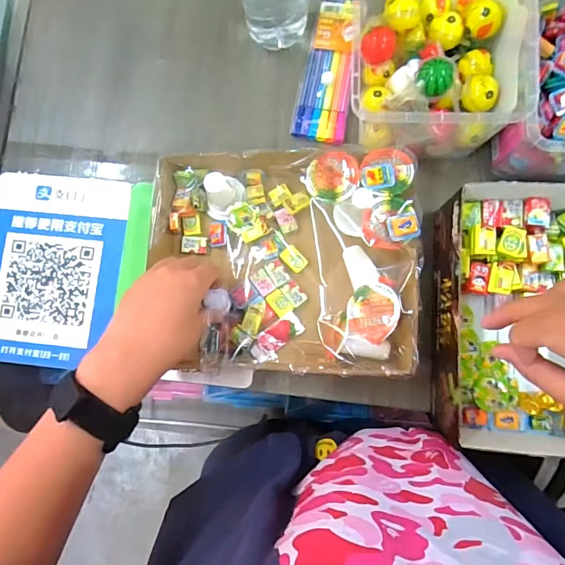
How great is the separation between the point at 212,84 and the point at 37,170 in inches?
8.36

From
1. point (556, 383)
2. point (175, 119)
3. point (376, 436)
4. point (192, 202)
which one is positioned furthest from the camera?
point (175, 119)

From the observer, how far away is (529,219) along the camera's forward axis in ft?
1.198

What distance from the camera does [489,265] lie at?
363mm

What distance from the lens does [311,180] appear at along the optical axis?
0.379m

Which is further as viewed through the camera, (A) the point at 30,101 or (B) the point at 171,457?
(B) the point at 171,457

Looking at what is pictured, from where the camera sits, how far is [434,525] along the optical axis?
230 mm

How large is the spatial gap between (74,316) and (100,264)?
60 millimetres

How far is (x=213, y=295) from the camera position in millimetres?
409

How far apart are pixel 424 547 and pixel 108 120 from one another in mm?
475

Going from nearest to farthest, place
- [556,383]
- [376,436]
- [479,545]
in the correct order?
[479,545]
[556,383]
[376,436]

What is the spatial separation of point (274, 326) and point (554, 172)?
0.951 feet

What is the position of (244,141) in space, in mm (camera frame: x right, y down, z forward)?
(-41, -151, 445)

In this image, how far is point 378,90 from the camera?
1.247 ft

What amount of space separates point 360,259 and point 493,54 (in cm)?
22.0

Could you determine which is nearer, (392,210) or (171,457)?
(392,210)

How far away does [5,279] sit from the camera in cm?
43.4

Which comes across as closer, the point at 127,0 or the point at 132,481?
the point at 127,0

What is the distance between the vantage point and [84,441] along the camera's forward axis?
0.897 feet

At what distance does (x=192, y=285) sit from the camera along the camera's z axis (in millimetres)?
336

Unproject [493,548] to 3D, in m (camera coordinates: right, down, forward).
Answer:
(0.108, 0.137, 0.213)

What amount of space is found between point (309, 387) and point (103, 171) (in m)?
0.315

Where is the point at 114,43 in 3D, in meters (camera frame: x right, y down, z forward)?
(-0.186, -0.266, 0.463)
